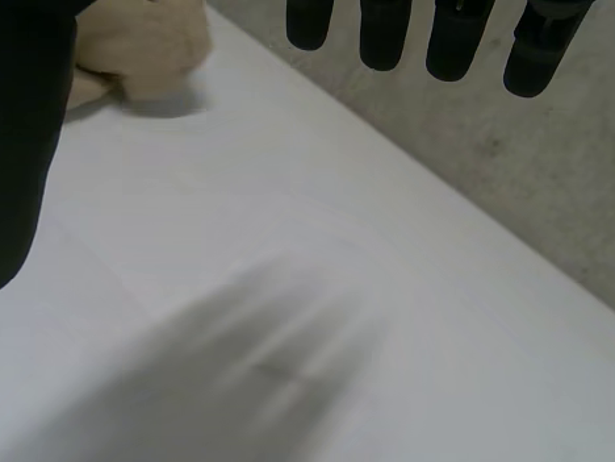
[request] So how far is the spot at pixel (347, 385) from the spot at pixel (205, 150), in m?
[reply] I'd say 0.224 m.
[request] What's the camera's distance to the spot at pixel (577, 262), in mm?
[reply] I'd say 665 mm.
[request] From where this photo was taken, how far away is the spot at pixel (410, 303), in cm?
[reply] Depth: 39.3 cm.
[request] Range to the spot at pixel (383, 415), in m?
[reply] 0.282 m or so.
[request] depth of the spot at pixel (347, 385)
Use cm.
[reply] Somewhere near 28.7 cm.
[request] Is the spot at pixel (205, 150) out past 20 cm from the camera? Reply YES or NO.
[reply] YES
